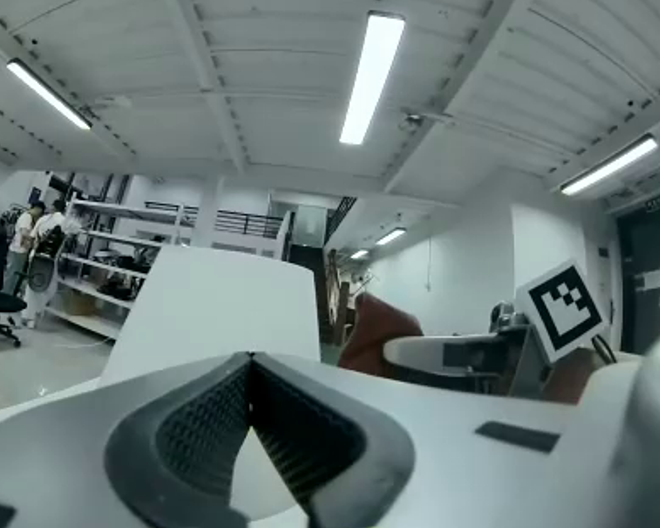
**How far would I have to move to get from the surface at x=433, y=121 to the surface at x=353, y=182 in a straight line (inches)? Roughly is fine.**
59

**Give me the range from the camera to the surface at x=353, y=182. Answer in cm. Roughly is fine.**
348

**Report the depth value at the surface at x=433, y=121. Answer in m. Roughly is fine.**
2.12

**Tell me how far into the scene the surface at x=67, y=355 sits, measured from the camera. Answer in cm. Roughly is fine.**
161

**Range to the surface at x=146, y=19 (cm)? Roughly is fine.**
105

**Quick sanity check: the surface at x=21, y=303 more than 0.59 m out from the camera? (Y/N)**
Y

